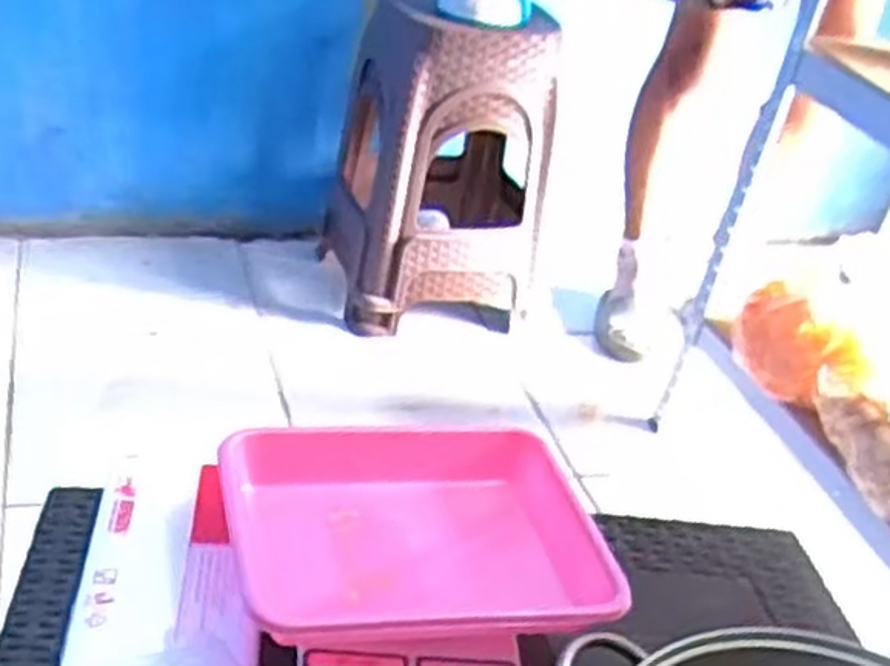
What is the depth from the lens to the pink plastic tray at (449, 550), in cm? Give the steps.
Edges: (230, 540), (605, 540)
Actual span parallel to the image plane ≈ 23.2 cm
Apparent span = 605 - 230 = 375 px
Focal length ≈ 1060 px
Distance from the camera = focal length * actual span / apparent span = 1060 * 23.2 / 375 = 65.6 cm
